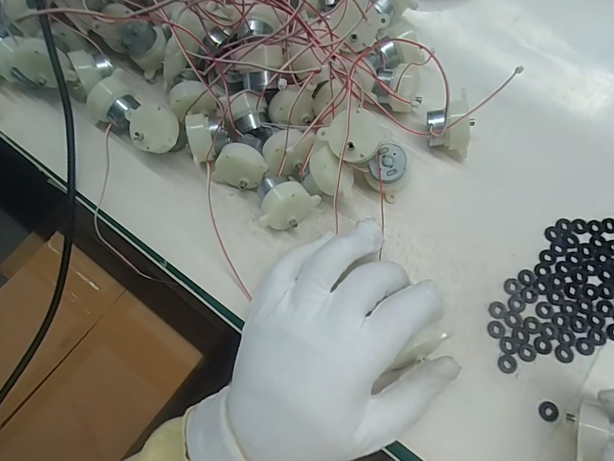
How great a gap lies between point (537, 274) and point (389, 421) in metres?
0.137

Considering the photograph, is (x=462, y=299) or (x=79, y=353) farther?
(x=79, y=353)

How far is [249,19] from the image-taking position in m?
0.241

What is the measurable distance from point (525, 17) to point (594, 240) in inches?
7.41

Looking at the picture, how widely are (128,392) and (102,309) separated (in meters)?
0.112

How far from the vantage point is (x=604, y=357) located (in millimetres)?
226

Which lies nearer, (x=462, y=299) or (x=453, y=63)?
(x=462, y=299)

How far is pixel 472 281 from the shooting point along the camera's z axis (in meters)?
0.241

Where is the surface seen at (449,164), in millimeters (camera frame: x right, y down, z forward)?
(103, -47, 264)

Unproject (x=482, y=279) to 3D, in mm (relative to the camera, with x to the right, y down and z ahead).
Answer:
(115, 32, 241)

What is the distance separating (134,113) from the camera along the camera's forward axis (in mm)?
248

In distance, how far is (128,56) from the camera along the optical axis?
0.286 meters

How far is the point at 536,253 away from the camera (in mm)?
245

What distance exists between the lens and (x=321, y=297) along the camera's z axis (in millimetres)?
202

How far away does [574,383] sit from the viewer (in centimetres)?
22.2

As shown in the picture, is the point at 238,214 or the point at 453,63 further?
the point at 453,63

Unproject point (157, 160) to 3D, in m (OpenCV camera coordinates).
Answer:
(-0.110, -0.052, 0.265)

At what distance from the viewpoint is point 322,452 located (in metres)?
0.185

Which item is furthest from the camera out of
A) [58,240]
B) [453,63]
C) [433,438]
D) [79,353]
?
[58,240]

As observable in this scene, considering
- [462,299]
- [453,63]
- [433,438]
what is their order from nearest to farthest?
[433,438], [462,299], [453,63]

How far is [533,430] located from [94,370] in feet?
1.502

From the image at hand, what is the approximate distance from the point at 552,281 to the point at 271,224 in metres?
0.186

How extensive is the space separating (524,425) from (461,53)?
0.864 ft
